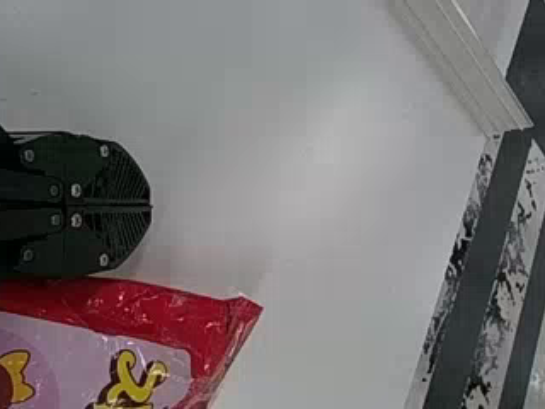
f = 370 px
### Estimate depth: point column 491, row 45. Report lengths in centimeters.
42.8 centimeters

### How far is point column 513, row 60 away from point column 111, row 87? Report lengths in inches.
98.1 inches

